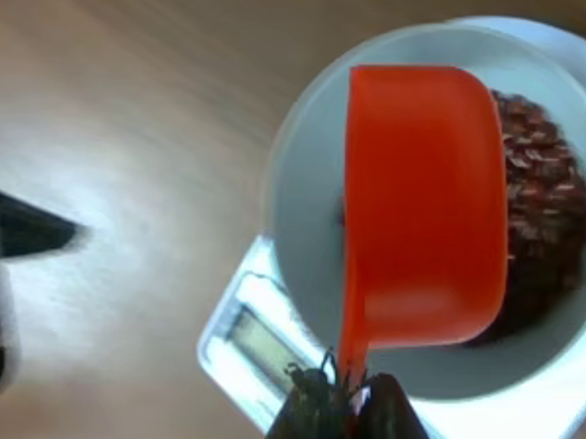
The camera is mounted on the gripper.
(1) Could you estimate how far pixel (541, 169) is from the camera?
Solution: 8.4in
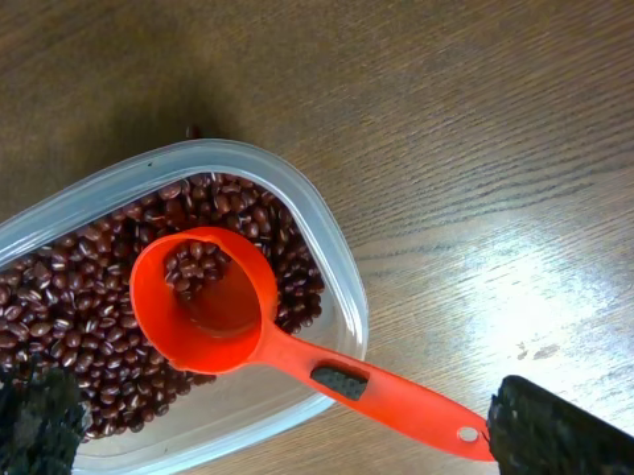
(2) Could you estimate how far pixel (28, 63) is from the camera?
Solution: 7.4in
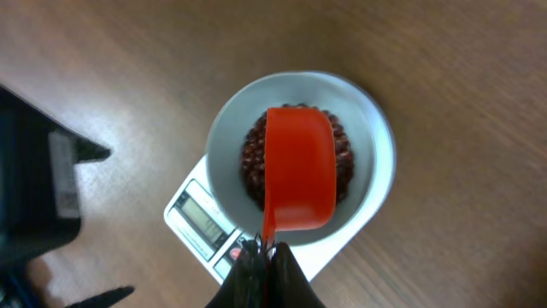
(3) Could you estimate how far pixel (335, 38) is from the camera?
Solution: 10.7in
